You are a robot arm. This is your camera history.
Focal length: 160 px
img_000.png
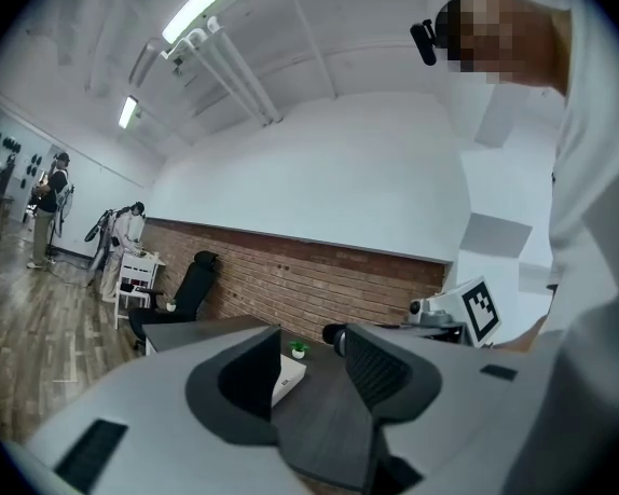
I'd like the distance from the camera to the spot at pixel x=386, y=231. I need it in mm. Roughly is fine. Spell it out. Nine hundred one millimetres
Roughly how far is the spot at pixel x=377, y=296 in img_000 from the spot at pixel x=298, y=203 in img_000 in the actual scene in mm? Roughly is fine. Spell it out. Eight hundred forty-eight millimetres
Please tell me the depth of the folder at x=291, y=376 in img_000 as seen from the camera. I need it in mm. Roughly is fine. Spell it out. Four hundred ninety-seven millimetres
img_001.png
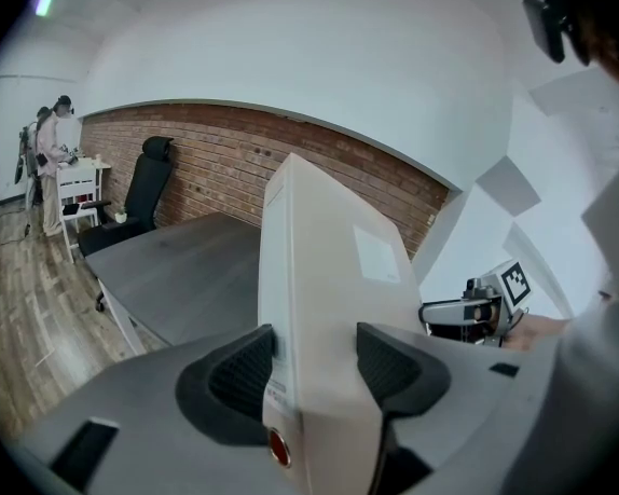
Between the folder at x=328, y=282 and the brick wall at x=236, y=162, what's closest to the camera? The folder
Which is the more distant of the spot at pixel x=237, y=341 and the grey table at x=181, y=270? The grey table at x=181, y=270
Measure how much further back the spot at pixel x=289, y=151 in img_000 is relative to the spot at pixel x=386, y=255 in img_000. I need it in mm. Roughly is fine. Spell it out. Three hundred ninety millimetres
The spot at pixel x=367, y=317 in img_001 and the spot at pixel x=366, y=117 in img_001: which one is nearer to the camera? The spot at pixel x=367, y=317 in img_001
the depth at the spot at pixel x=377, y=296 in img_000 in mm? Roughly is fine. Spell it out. Nine hundred forty-eight millimetres
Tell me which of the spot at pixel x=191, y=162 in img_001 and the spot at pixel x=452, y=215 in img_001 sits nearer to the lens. The spot at pixel x=452, y=215 in img_001
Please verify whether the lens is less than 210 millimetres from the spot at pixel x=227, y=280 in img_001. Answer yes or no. No
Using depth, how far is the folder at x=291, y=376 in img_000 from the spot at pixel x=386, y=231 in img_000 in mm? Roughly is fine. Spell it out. Eight hundred sixty-six millimetres
